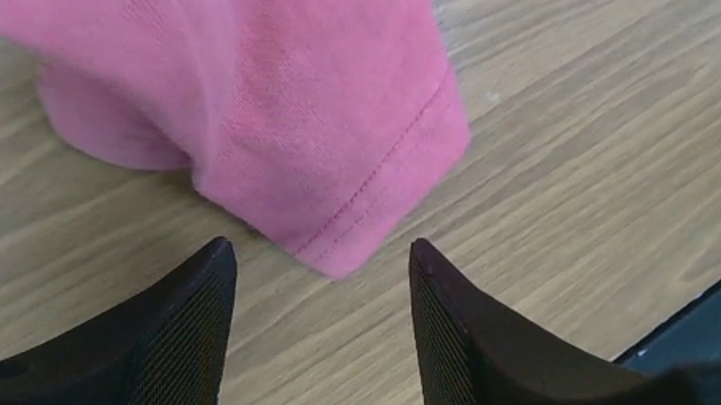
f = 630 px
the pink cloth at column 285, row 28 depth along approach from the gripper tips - 3.1 cm
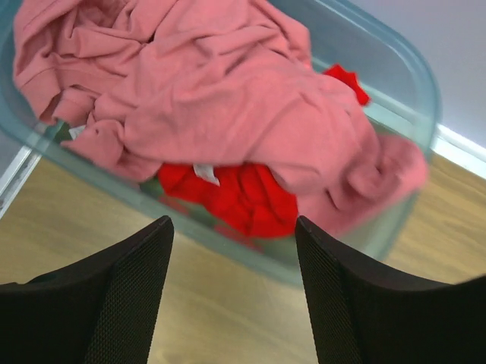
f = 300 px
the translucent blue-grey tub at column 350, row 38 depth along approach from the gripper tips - 21.1 cm
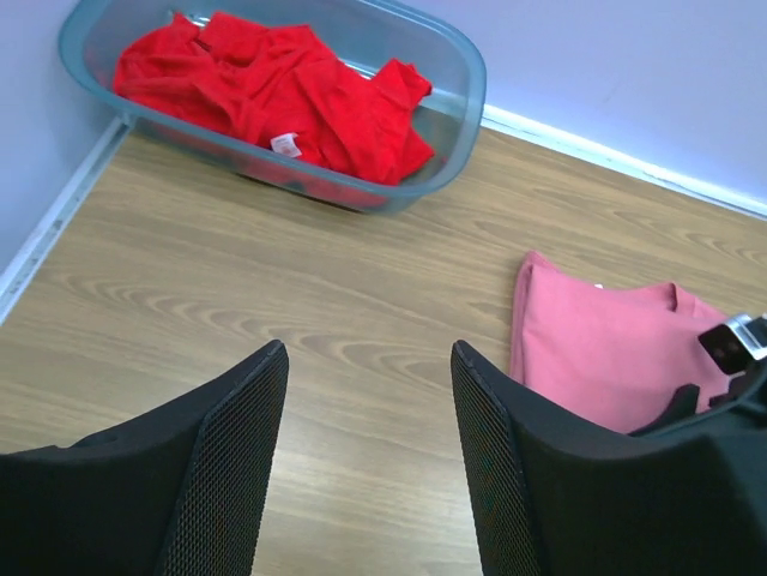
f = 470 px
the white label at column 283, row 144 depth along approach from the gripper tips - 30.2 cm
